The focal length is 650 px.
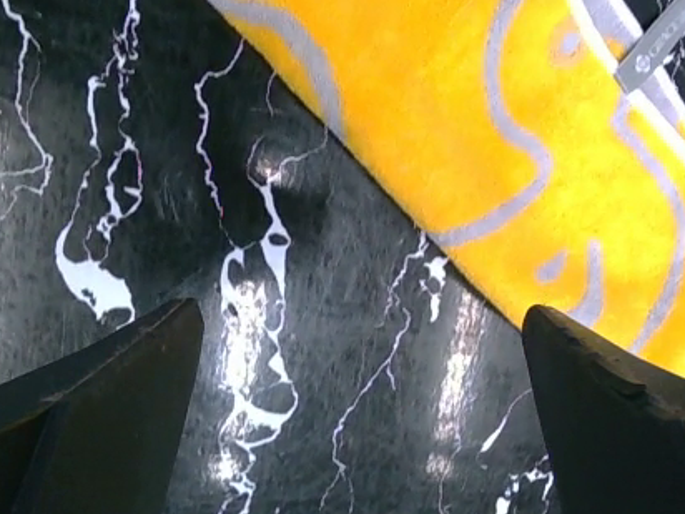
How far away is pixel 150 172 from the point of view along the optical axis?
220 mm

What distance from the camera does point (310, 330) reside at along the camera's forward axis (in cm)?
25.0

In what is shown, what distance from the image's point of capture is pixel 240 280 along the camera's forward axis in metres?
0.237

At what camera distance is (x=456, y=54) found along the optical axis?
0.233 meters

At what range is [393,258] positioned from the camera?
25.4 centimetres

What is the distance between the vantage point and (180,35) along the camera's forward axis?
0.214 metres

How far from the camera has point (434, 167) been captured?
24.1cm

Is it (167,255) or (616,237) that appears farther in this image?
(616,237)

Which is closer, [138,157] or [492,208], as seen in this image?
[138,157]

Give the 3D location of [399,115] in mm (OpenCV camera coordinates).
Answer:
(21, -51, 232)

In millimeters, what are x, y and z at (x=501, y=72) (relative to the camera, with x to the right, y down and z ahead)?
(60, -70, 242)

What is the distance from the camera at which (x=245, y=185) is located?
0.757 ft

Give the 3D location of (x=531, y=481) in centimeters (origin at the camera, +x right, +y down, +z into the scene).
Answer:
(8.7, 10.3, 29.7)

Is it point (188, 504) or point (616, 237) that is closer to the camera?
point (188, 504)

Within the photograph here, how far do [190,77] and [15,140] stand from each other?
0.058 m

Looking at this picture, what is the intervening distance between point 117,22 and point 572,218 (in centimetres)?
18.9

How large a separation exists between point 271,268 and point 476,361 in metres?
0.098

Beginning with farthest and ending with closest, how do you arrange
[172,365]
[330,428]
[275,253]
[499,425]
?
[499,425] → [330,428] → [275,253] → [172,365]

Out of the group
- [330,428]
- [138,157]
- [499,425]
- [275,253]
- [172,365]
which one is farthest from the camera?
[499,425]

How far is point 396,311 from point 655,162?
13.2 cm

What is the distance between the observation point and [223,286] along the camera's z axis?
23.6cm

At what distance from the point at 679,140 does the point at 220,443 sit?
231 millimetres
